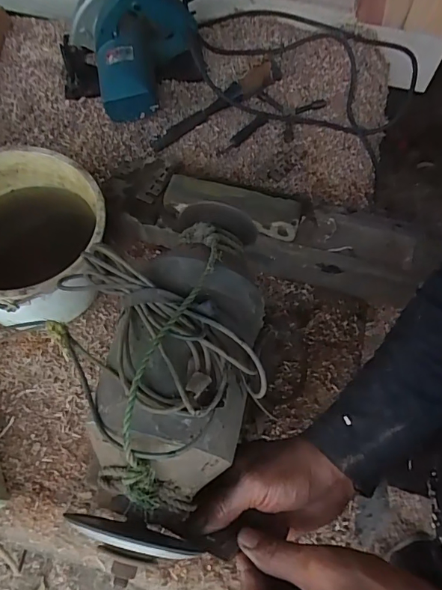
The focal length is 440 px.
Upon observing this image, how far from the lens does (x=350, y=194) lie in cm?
72.9

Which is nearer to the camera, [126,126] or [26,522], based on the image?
[26,522]

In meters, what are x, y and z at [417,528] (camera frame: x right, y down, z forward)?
(0.521, 0.621, 1.198)

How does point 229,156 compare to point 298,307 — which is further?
point 229,156

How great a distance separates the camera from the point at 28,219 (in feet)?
2.240

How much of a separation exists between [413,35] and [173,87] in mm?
440

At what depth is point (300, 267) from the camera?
0.616 m

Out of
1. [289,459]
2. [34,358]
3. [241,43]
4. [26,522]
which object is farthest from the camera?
[241,43]

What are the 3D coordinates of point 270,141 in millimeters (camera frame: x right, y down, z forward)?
(83, -261, 767)

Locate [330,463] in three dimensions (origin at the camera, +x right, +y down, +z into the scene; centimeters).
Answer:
(8.9, 13.7, 36.5)

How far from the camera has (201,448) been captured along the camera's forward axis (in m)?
0.331

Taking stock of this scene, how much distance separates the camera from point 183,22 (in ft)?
2.567

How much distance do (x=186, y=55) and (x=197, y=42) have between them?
2.9 centimetres

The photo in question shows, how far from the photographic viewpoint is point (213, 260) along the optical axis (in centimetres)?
38.0

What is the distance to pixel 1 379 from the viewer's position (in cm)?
58.0

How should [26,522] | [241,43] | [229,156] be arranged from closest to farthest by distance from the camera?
1. [26,522]
2. [229,156]
3. [241,43]

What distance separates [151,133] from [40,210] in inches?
9.52

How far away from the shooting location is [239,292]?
389mm

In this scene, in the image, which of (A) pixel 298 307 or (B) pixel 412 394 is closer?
(B) pixel 412 394

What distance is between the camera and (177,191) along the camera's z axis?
2.015ft

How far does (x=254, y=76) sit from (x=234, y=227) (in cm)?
49.6

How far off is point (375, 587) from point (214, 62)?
852 millimetres

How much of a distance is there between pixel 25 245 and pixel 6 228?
0.149 ft
